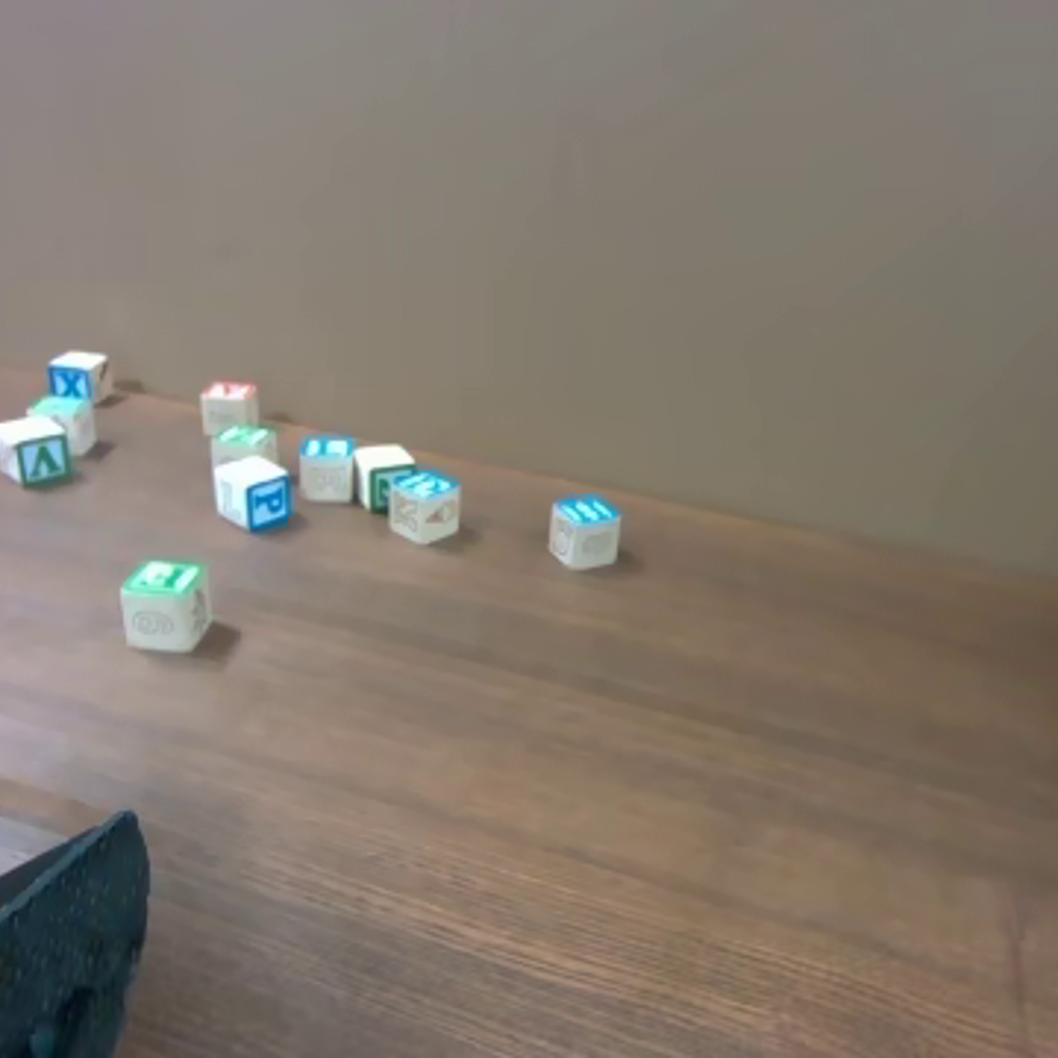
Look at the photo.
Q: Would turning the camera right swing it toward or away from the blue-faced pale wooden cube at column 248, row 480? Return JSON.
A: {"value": "away from"}
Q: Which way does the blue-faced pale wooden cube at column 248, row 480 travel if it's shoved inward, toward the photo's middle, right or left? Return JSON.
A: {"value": "right"}
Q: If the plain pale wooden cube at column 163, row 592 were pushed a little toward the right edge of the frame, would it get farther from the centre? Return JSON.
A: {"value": "no"}
